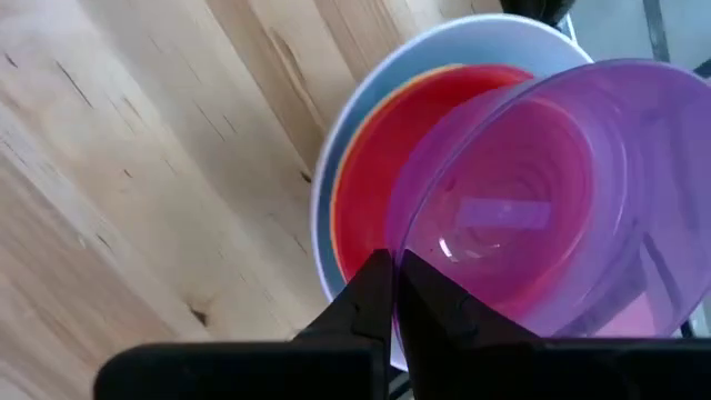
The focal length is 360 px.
Prompt: Which of the purple bowl at pixel (x=556, y=200) or point (x=204, y=173) is the shorter distance from the camera?
Response: purple bowl at pixel (x=556, y=200)

Prompt: How far away does point (x=150, y=302) sit from the point where this was shot? I need it in centimetres.
Response: 18.1

Prompt: Pick the farther one: point (x=190, y=235) or point (x=568, y=229).
Response: point (x=190, y=235)

Prompt: Let me know the depth of point (x=330, y=26). I need it in centimetres.
Response: 17.8

Prompt: What's the straight distance from point (x=330, y=26) over to the purple bowl at pixel (x=556, y=200)? I need it in centimetres.
Response: 13.1

Prompt: How far is point (x=251, y=68) from where the picture was taken? I need it in centimetres.
Response: 17.1

Prompt: From this vantage point, how far off is point (x=650, y=233)? I need it in centimetres.
Response: 13.5

